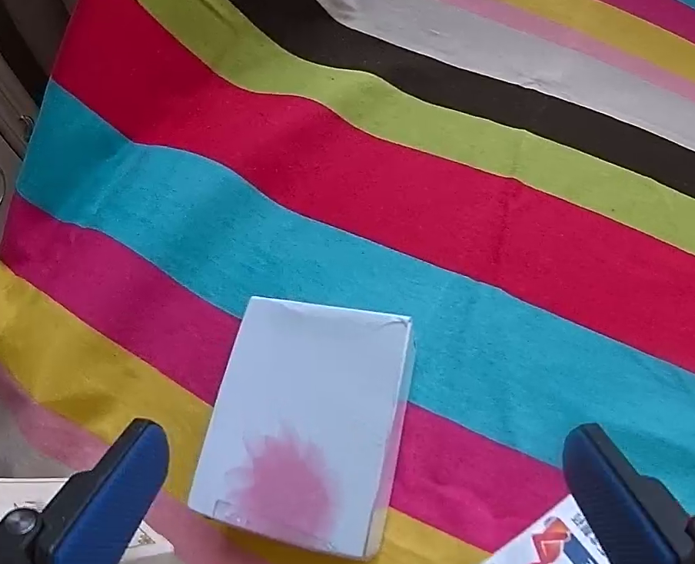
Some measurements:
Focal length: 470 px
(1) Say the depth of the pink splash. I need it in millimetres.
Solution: 158 millimetres
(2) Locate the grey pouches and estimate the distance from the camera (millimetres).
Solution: I can't see the grey pouches here.
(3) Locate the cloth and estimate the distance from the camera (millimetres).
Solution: column 513, row 151, 225 millimetres
